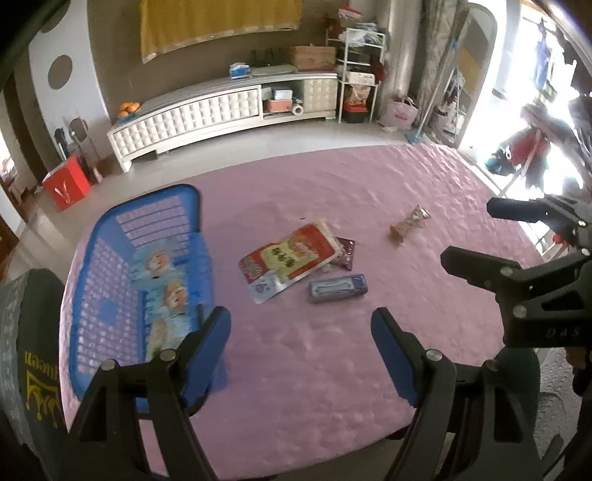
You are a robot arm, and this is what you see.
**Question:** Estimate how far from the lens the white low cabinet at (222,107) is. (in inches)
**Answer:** 48.2 in.

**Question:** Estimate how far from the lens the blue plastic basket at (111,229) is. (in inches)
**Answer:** 9.6 in.

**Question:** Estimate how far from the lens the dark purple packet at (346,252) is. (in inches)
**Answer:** 13.5 in.

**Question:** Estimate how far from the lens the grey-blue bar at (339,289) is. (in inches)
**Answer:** 11.5 in.

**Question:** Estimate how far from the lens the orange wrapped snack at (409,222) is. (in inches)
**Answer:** 13.9 in.

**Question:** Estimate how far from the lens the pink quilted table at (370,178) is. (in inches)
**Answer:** 18.0 in.

